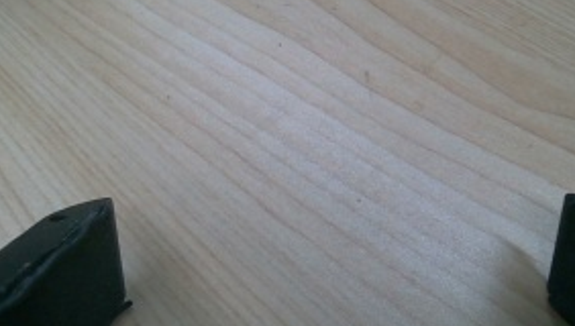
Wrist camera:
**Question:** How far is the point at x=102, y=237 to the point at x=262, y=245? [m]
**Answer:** ~0.037 m.

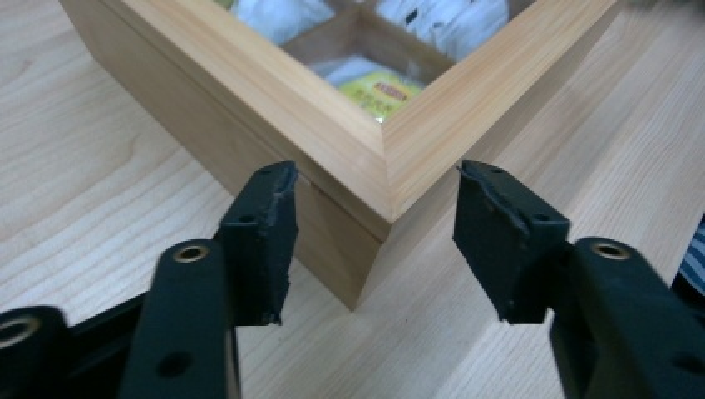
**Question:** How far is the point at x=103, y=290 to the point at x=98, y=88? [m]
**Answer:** ~0.128 m.

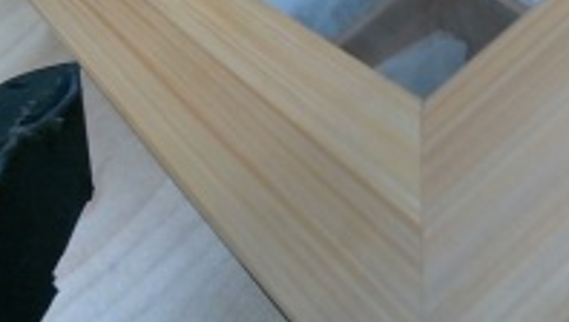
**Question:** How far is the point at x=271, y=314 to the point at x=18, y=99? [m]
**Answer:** ~0.119 m.

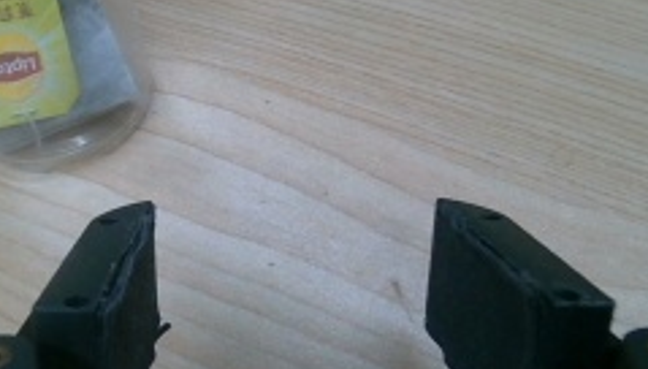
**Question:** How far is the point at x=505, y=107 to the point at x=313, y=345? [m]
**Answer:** ~0.079 m.

